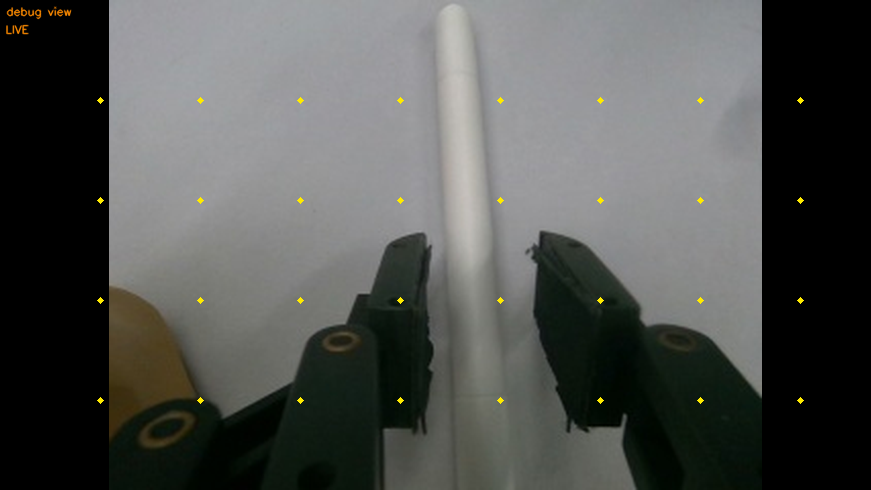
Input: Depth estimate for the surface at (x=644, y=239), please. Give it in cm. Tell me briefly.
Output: Close to 12.4 cm.
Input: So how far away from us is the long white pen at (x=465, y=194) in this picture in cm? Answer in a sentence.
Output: The camera is 11.9 cm from the long white pen at (x=465, y=194).
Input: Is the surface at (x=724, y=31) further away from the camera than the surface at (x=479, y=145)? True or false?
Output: true
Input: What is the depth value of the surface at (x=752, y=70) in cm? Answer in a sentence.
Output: It's about 14.3 cm away.
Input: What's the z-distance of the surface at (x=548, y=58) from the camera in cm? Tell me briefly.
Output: Depth: 14.7 cm.
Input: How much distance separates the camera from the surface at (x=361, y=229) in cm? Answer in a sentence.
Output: I'd say 12.7 cm.
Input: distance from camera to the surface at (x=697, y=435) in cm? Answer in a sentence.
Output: It's about 5.1 cm away.
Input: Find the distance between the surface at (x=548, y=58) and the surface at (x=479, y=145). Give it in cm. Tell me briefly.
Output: 4.8 cm or so.
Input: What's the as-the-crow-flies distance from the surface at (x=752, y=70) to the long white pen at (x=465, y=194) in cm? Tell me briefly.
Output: Just about 10.8 cm.
